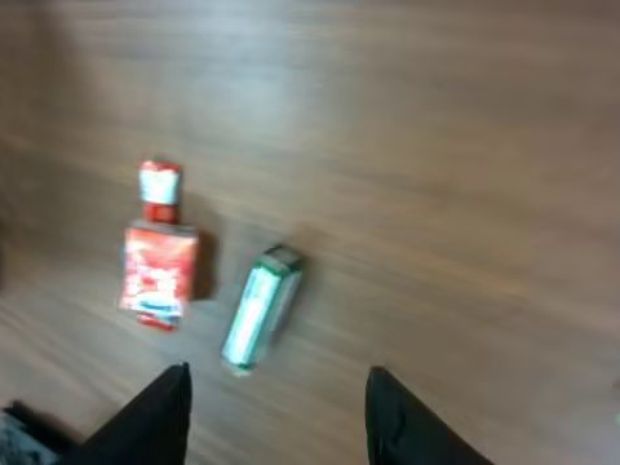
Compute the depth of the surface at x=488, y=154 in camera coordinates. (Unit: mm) I'd say 246 millimetres.
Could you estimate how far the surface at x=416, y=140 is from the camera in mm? Its depth is about 258 millimetres.
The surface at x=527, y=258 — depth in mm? The camera is 252 millimetres from the surface at x=527, y=258.
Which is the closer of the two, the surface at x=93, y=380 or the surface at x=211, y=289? the surface at x=211, y=289
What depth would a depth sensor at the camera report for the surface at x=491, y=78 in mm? 236 millimetres, roughly.
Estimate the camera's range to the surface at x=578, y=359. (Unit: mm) Around 256 millimetres.
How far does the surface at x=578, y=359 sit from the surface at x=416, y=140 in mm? Around 160 millimetres, point to point.
